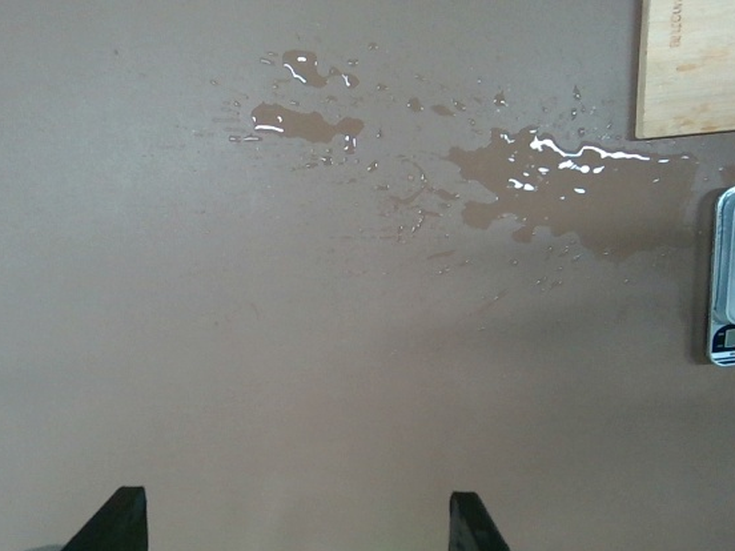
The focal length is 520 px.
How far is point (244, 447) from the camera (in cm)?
65.8
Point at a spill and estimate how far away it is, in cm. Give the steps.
Position in the image: (542, 183)
Edges: (460, 174), (684, 213)
Size in the image = sqrt((684 - 460)**2 + (213 - 174)**2) = 227 px
Real size ~ 25.6 cm
Distance = focal length * real size / size in the image = 520 * 25.6 / 227 = 58.6 cm
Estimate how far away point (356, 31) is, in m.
0.532
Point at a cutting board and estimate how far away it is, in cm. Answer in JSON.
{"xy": [695, 63], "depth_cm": 51.9}
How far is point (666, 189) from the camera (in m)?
0.564
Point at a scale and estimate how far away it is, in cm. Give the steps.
Position in the image: (731, 309)
Edges: (730, 189), (730, 365)
Size in the image = 365 - 189 = 176 px
Real size ~ 20.0 cm
Distance = focal length * real size / size in the image = 520 * 20.0 / 176 = 59.1 cm
